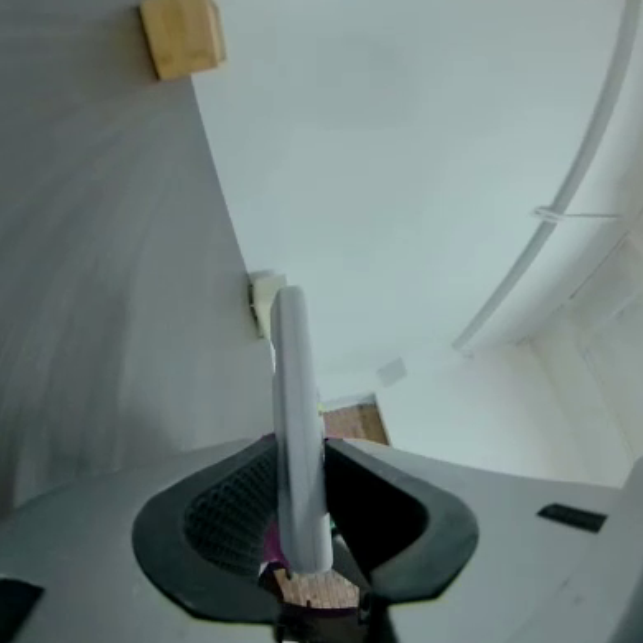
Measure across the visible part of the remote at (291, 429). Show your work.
Real span ≈ 2.1 cm
Endpoints: (274, 431), (322, 428)
Apparent span = √((322 - 274)² + (431 - 428)²) = 48 px
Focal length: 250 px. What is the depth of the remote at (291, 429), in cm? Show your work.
Depth = focal length · real span / apparent span = 250 · 2.1 / 48 = 10.9 cm
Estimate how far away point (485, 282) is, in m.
1.152
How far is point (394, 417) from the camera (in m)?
1.782
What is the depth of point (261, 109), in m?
0.465
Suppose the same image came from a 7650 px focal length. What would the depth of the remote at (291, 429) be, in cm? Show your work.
Depth = focal length · real span / apparent span = 7650 · 2.1 / 48 = 334.7 cm
